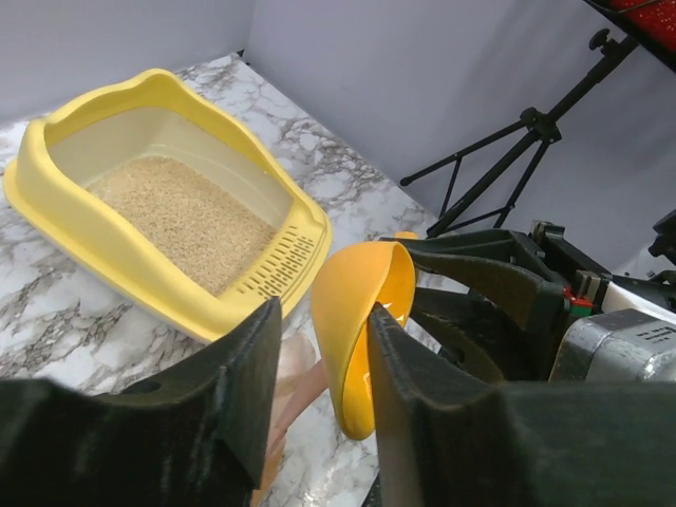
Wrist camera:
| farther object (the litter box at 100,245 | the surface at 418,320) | litter box at 100,245 |
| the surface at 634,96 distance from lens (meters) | 0.64 |
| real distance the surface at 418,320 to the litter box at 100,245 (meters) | 0.36 |
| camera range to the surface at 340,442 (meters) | 0.53 |
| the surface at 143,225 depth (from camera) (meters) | 0.57 |
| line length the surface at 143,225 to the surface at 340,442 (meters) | 0.39 |
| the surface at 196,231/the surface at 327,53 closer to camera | surface at 196,231 |
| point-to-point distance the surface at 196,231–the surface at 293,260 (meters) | 0.16 |
